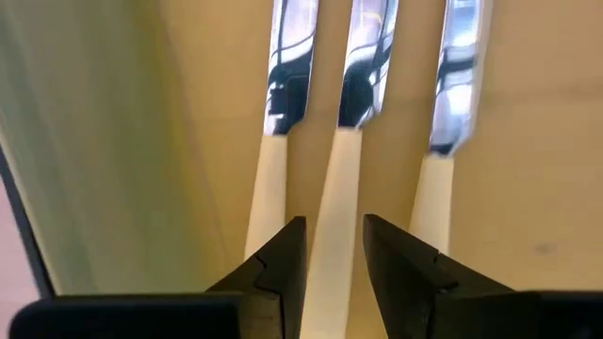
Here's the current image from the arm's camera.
What is the depth value of the spot at pixel (444, 126)?
a) 110 mm
b) 72 mm

a

What is the depth value of the spot at pixel (228, 95)?
a) 59 mm
b) 126 mm
c) 86 mm

b

What is the depth value of the spot at pixel (187, 232)?
a) 283 mm
b) 137 mm

b

